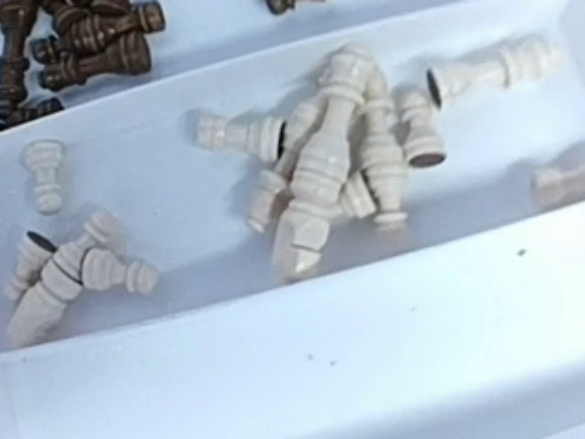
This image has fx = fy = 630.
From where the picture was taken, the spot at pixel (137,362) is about 23.3 cm away.
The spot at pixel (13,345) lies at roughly 22.8 cm from the camera.
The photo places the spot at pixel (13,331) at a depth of 22.8 cm.
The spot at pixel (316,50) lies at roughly 22.5 cm from the camera.
